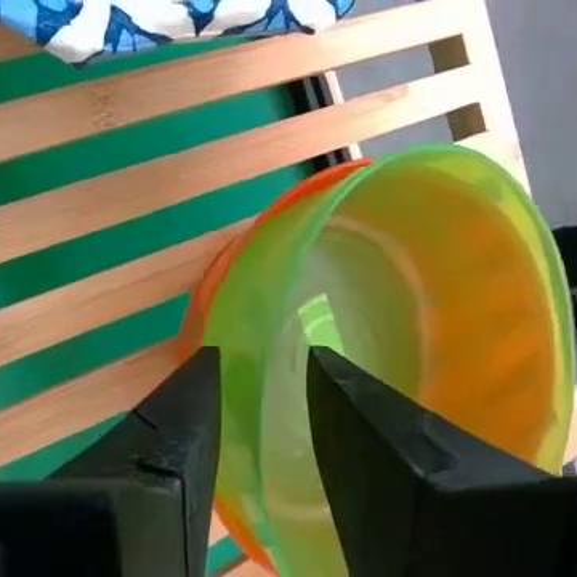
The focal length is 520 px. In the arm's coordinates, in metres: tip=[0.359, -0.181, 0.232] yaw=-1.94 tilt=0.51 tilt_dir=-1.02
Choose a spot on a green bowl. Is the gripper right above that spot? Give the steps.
Green bowl: pixel (439, 321)
Going straight down, the gripper lands at: (200, 355)
Error right in the image ~ 0.079 m
Error up in the image ~ 0.010 m
Image right, in the arm's axes = (cos(yaw), sin(yaw)) = (cos(-1.94), sin(-1.94)) = (-0.361, -0.933)
Image up, in the arm's axes = (-sin(yaw), cos(yaw)) = (0.933, -0.361)
Move = error right * image right + error up * image up = 0.079 * (-0.361, -0.933) + 0.010 * (0.933, -0.361) = (-0.019, -0.077) m
Goal = tip + move = (0.359, -0.181) + (-0.019, -0.077) = (0.340, -0.258) m
Length of the move = sqrt((-0.019)**2 + (-0.077)**2) = 0.079 m
Lined up (within 0.02 m)? 0.079 >= 0.02, so no
